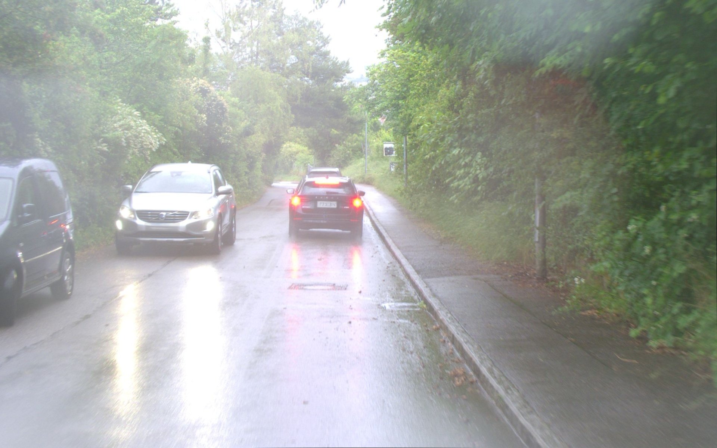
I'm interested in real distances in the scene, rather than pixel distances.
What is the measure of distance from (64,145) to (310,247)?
29.4 feet

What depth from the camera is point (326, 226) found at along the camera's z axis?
29081mm

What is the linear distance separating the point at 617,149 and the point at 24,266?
6436 mm

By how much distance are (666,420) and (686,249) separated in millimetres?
3106

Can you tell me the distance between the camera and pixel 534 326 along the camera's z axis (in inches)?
485

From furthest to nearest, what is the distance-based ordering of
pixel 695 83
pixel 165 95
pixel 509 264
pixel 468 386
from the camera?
pixel 165 95
pixel 509 264
pixel 468 386
pixel 695 83

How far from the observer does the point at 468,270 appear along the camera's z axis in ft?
65.2

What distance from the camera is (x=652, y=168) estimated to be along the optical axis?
1105 centimetres

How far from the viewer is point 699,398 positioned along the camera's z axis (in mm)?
8121

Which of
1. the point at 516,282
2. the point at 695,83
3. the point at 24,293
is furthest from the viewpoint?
the point at 516,282

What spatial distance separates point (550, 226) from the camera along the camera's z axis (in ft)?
54.7

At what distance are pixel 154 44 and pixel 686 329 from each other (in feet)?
74.8

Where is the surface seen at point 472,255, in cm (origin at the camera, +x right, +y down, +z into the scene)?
(210, 65, 2304)

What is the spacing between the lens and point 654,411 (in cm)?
768

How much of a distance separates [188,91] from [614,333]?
27.5 metres

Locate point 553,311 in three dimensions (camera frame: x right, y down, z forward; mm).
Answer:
(2163, 1001, 13983)

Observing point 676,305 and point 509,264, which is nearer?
point 676,305

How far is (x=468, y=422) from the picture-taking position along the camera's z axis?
26.9 ft

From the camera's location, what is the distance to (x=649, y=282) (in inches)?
426

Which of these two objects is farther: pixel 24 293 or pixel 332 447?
pixel 24 293

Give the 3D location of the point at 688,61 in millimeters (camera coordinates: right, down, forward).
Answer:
(2543, -1204, 9809)

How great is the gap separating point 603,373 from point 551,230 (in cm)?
735

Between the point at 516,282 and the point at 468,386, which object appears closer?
the point at 468,386
